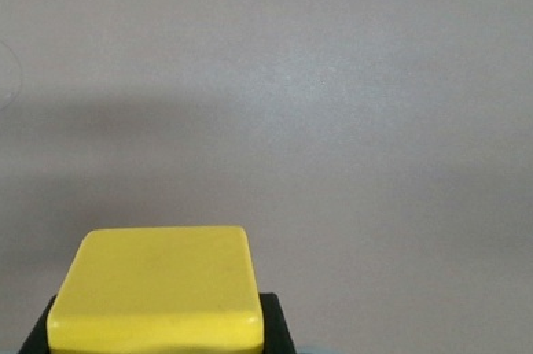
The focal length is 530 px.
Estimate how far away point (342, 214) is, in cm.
37.0
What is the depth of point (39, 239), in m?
0.376
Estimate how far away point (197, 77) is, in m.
0.369
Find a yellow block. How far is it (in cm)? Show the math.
Position in the image: (157, 321)
Edges: (48, 339), (264, 339)
Size in the image = 264 − 48 = 216 px
True size ≈ 4.9 cm
Distance from the camera = focal length × true size ÷ size in the image = 530 × 4.9 ÷ 216 = 12.0 cm
